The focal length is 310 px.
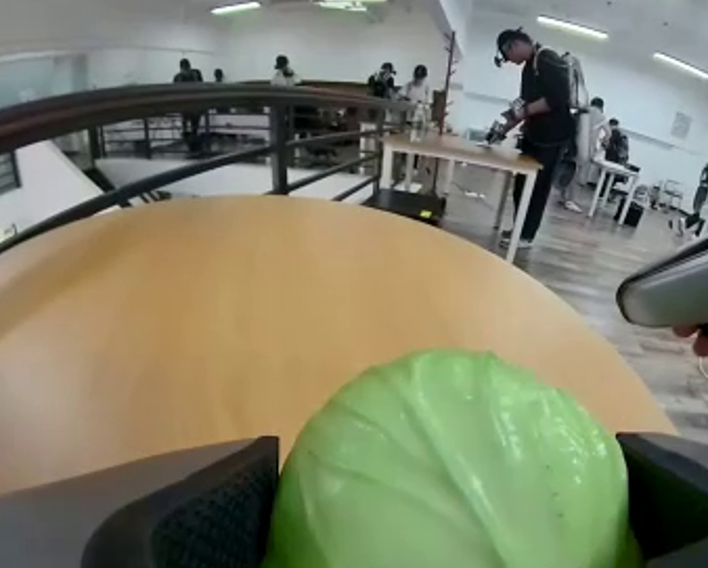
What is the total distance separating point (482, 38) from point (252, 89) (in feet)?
19.993

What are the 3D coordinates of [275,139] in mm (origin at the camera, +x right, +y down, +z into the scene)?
(-325, -557, 1218)

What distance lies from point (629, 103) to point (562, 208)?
3.580 metres

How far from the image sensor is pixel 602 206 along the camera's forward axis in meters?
3.917

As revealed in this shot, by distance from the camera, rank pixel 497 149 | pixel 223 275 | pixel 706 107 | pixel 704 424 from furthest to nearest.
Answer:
pixel 706 107 > pixel 497 149 > pixel 704 424 > pixel 223 275

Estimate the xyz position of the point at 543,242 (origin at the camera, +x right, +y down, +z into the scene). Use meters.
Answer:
(1.770, -0.414, 2.611)

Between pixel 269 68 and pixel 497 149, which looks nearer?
pixel 497 149

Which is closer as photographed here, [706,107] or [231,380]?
[231,380]

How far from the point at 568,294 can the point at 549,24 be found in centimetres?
573.4

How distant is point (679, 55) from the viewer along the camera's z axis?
3.090 metres

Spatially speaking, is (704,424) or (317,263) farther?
(704,424)

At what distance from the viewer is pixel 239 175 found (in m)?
4.102

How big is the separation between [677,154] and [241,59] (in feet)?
32.049

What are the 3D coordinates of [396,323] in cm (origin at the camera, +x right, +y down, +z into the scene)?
(4.2, 4.0, 31.3)

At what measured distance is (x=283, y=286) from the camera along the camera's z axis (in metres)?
0.374

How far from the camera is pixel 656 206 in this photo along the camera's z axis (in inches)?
178.49

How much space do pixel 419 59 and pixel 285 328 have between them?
660.7 centimetres

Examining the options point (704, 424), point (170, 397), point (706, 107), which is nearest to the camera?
point (170, 397)

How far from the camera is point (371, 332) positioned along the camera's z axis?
0.992 feet

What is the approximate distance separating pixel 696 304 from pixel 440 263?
343 millimetres

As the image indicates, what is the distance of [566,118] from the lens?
5.531 feet

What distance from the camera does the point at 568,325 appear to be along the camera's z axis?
0.303 metres

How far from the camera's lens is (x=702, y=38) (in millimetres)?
2420
